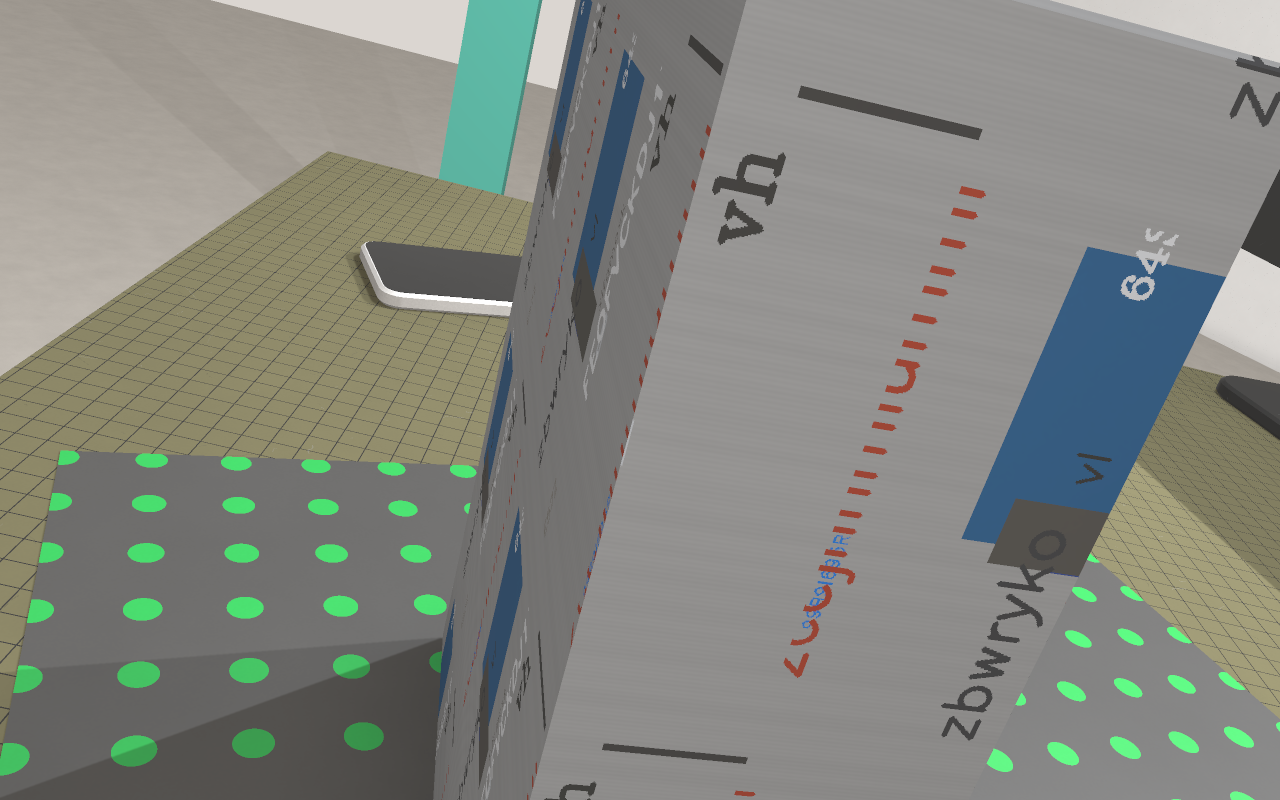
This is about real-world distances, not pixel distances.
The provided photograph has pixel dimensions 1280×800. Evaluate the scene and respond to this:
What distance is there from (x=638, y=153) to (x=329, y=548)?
0.232m

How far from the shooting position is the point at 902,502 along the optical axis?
0.119 metres

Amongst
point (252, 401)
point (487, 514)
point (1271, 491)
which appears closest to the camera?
point (487, 514)

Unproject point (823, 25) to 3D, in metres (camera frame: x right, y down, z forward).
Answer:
(0.016, -0.033, 0.095)

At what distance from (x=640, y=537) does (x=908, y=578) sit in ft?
0.103

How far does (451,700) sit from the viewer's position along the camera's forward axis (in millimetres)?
249

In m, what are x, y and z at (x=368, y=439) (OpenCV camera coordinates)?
(-0.098, 0.014, 0.395)

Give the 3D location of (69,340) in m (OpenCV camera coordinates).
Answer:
(-0.212, -0.022, 0.407)

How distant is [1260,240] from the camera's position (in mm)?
799

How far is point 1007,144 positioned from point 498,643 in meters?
0.120

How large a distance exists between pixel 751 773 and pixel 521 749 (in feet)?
0.100

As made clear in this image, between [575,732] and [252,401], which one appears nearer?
[575,732]

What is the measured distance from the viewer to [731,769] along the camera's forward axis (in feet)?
0.437

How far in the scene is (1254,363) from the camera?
10.869 ft

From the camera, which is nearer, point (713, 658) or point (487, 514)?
point (713, 658)

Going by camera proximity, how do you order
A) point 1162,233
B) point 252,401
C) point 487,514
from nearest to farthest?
point 1162,233, point 487,514, point 252,401

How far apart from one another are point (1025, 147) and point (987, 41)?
0.43 inches

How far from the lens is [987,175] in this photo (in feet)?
0.339

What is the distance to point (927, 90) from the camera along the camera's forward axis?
9.9 centimetres

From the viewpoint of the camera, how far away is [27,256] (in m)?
1.898

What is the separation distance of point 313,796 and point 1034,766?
203 mm

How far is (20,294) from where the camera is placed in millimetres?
1765

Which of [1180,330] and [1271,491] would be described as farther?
[1271,491]
